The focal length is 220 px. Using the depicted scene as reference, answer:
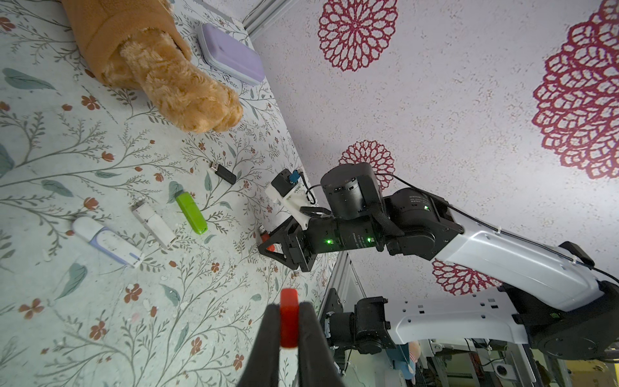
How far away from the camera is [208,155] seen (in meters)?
0.381

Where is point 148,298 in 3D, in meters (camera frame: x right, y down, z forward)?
(-0.161, 0.110, 0.239)

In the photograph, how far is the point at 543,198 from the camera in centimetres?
57.2

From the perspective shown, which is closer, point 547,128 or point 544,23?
point 544,23

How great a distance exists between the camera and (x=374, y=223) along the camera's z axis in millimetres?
294

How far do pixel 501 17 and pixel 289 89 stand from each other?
0.549 meters

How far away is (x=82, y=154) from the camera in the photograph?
0.229m

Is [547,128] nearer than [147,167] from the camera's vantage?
No

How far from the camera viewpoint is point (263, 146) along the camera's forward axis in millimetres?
540

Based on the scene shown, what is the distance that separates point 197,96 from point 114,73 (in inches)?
4.13

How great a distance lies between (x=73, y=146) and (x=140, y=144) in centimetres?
6.7

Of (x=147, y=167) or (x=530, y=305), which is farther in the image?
(x=530, y=305)

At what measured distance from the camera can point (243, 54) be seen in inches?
20.31

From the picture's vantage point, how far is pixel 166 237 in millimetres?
270

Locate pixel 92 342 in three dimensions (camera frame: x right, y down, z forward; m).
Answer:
(-0.180, 0.126, 0.192)

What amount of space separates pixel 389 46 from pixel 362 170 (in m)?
0.502

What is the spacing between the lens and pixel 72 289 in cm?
19.3
